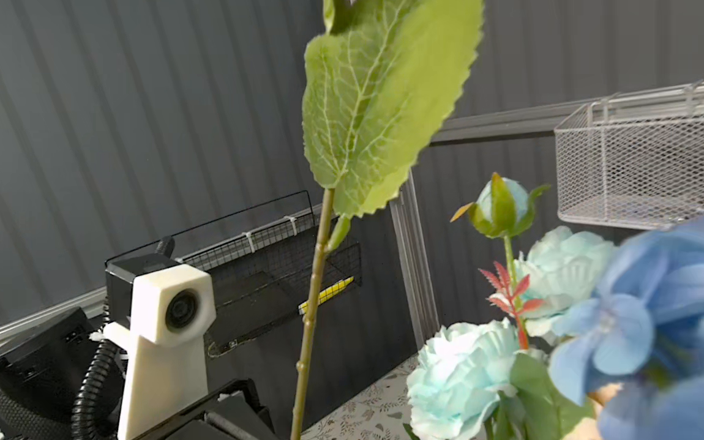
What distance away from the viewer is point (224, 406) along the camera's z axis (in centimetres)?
21.2

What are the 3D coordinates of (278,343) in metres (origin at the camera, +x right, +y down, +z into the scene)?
(-0.149, 0.233, 0.806)

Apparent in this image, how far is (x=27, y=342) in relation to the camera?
22.6cm

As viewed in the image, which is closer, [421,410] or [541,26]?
[421,410]

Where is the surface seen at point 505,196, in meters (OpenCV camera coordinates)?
(0.079, -0.010, 0.217)

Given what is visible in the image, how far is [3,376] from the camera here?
22.2cm

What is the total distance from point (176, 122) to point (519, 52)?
1.789 feet

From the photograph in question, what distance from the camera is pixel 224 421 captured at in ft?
0.649

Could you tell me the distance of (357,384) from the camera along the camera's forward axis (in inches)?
36.39

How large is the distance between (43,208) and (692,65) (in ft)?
2.779

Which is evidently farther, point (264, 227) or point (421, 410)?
point (264, 227)

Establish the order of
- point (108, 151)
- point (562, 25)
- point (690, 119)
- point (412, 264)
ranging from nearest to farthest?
point (690, 119)
point (562, 25)
point (108, 151)
point (412, 264)

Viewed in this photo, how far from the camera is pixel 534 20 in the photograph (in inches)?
23.94

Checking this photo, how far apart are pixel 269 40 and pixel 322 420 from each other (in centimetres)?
68.8

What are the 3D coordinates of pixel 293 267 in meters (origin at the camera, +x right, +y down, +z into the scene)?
(-0.116, 0.088, 0.792)

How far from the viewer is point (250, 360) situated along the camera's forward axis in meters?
0.776

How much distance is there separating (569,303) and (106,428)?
0.257 m

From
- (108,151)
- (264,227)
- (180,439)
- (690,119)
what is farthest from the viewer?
(264,227)

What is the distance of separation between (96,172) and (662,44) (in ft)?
2.512

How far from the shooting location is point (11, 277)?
0.574 meters

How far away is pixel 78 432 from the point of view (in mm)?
212

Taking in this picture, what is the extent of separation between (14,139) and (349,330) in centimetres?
66.1

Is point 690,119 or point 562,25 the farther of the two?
point 562,25
